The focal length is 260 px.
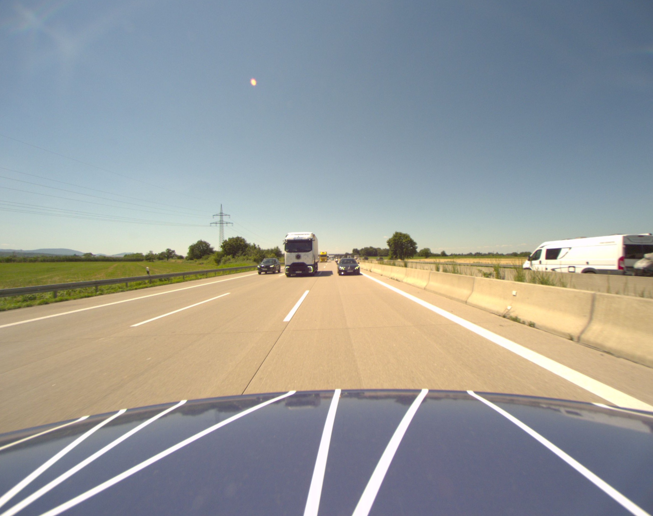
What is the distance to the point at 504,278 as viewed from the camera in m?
9.27

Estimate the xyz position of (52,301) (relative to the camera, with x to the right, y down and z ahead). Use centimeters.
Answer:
(-1192, 191, 1174)

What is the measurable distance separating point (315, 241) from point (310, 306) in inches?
613

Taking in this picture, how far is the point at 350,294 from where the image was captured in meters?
11.1

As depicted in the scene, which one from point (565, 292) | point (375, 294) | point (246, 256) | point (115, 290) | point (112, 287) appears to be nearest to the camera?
point (565, 292)

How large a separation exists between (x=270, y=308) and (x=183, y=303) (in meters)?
4.30

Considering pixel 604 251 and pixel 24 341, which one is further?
pixel 604 251

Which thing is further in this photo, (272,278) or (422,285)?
(272,278)

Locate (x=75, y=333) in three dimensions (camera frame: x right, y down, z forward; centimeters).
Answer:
(-622, 187, 665)

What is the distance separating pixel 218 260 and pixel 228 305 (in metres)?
76.5

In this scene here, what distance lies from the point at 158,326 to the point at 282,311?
3.29 metres

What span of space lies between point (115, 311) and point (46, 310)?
3267 mm

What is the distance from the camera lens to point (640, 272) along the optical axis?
1012 cm

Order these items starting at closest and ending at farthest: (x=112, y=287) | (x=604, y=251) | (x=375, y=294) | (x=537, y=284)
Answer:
1. (x=537, y=284)
2. (x=375, y=294)
3. (x=604, y=251)
4. (x=112, y=287)

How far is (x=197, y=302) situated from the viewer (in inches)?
423

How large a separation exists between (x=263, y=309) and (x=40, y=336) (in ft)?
17.4

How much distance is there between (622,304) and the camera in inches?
210

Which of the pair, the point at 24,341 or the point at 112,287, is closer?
the point at 24,341

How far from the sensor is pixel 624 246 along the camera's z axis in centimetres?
1079

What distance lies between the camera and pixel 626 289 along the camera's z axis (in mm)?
5304

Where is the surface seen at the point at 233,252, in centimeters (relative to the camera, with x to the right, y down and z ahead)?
(-2834, -173, 8015)

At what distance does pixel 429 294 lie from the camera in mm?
10301

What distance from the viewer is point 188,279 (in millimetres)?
23090
